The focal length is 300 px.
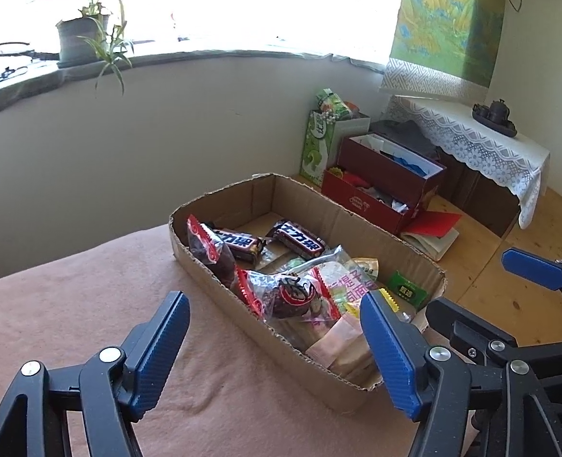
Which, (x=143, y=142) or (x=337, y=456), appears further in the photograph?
(x=143, y=142)

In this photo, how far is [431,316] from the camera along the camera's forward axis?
134 millimetres

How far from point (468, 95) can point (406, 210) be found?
1.328 meters

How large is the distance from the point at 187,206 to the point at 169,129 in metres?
0.468

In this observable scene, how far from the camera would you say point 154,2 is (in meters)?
0.963

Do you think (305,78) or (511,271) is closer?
(511,271)

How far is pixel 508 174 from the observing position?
0.796 m

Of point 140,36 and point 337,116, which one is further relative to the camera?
point 140,36

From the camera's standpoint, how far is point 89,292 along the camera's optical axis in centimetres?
27.3

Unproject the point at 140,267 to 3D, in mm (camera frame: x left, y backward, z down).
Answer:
(161, -312, 45)

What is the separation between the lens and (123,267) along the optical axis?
0.308 meters

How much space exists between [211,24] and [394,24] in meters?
0.881

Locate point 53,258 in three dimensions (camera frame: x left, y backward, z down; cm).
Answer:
(62.5, -63.8, 9.1)

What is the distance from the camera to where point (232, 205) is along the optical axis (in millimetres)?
363

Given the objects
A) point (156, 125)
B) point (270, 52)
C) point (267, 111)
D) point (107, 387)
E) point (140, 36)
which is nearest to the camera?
point (107, 387)

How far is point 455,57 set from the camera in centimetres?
118.4

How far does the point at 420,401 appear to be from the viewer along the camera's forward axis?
0.063 metres

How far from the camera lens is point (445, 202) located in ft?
3.442

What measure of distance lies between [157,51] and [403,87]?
96.1 cm

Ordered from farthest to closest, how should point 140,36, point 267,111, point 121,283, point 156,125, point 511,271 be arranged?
point 140,36, point 267,111, point 156,125, point 121,283, point 511,271

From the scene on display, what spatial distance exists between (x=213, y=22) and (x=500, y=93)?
1993 mm

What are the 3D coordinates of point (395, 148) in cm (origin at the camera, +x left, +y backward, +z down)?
(-38.7, -92.0, -26.6)

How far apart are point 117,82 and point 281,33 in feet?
4.111
